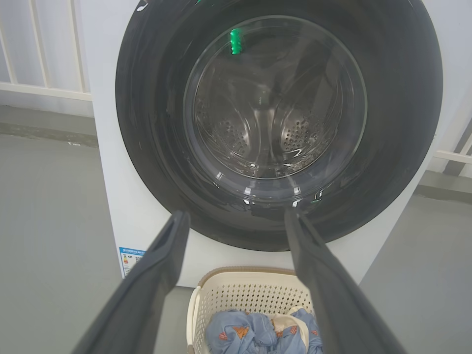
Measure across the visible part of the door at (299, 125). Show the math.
Actual size: about 45.8 cm
Opposite edges: (120, 125), (436, 125)
Apparent size = 436 - 120 = 316 px
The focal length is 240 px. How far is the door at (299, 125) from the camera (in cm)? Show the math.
Depth = focal length * actual size / apparent size = 240 * 45.8 / 316 = 34.8 cm
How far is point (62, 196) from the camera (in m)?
0.852
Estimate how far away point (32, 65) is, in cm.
105.5
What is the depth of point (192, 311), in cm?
41.0
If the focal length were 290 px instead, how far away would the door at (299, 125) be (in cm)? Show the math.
Depth = focal length * actual size / apparent size = 290 * 45.8 / 316 = 42.0 cm
